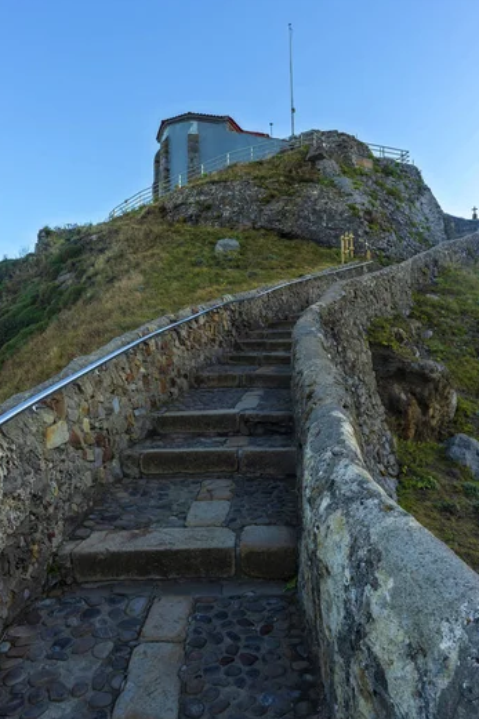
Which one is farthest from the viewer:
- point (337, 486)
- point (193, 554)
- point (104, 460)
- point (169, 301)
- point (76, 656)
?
point (169, 301)

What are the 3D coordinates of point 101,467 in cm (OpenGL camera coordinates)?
(-109, -85, -406)

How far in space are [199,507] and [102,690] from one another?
5.20ft

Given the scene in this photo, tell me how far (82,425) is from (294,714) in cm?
242

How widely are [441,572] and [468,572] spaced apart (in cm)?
7

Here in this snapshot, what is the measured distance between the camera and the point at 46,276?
22679 mm

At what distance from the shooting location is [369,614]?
4.70 feet

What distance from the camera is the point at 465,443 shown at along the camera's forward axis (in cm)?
842

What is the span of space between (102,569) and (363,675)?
2016mm

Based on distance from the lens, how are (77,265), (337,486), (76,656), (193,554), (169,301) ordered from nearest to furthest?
1. (337,486)
2. (76,656)
3. (193,554)
4. (169,301)
5. (77,265)

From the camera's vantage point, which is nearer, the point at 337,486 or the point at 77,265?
the point at 337,486

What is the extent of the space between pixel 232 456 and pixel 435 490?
412cm

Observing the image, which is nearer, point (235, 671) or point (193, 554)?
point (235, 671)

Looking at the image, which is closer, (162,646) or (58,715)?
(58,715)

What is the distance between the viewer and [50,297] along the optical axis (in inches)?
740

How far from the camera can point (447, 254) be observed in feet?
76.9

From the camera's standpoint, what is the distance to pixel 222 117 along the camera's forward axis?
124 ft

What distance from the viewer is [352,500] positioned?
184 centimetres

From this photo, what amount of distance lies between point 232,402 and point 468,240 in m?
25.6

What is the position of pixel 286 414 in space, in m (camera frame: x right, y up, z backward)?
(0.45, -0.54, -5.02)

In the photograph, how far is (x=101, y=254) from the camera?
20.8 metres

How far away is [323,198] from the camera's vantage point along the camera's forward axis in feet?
77.3

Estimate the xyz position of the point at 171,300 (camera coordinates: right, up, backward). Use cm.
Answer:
(-159, 139, -1222)
